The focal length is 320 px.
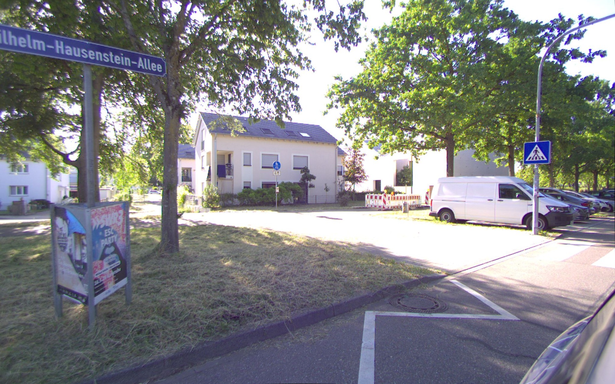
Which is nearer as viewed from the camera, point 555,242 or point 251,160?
point 555,242

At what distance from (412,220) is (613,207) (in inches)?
774

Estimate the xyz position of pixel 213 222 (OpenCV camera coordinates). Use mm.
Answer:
(-3732, 1375, 13244)

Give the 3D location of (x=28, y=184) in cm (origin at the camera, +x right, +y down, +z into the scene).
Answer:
(-3402, -41, 3938)

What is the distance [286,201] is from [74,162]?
1851cm

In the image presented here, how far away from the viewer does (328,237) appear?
9.60m

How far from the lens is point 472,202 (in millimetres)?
13583

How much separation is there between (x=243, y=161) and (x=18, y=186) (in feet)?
99.0

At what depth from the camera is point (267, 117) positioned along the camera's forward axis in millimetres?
8403

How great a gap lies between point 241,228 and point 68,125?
42.5 ft

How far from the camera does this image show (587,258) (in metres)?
7.01

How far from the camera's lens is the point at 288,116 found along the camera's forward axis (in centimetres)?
748

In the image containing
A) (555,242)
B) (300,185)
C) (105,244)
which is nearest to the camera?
(105,244)

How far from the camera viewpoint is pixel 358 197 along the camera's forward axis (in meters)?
42.1

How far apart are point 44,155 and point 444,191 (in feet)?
79.1

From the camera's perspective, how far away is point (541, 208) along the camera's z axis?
11.6 meters

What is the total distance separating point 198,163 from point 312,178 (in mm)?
13689

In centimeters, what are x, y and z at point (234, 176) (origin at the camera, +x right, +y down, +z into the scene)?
(-687, -117, 3197)

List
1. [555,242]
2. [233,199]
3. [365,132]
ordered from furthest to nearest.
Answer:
[233,199] > [365,132] > [555,242]

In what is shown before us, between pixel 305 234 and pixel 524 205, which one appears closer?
pixel 305 234

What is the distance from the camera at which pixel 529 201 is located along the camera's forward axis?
11995 millimetres

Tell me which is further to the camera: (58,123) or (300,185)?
(300,185)

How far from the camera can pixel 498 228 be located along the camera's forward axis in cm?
1185
